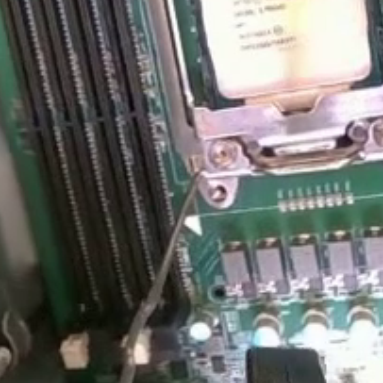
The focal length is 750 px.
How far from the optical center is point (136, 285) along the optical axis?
23.1 cm

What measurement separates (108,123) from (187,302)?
0.195 feet

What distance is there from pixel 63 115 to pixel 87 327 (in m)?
0.07

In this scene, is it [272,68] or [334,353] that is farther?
[334,353]

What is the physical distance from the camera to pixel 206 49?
20.4cm

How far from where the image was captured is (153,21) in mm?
208

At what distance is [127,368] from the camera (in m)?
0.23

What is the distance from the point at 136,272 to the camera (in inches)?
9.07

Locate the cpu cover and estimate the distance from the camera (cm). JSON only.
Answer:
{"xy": [306, 121], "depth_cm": 19.9}

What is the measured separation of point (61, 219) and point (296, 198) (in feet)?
0.24

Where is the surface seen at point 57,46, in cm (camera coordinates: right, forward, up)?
(-3.8, 21.2, 4.2)

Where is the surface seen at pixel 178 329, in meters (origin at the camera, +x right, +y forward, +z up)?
(-0.004, 0.221, -0.040)

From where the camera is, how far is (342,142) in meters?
0.20

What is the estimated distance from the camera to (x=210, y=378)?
240 mm

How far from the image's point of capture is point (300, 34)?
192 mm

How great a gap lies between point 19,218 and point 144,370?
64mm
